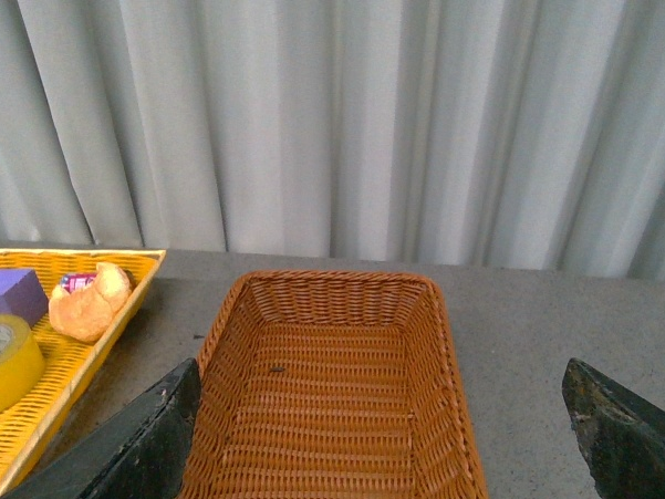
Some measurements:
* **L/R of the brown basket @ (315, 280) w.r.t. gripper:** left
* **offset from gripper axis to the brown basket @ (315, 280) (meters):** left 0.035 / down 0.206
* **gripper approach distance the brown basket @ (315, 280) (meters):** 0.377
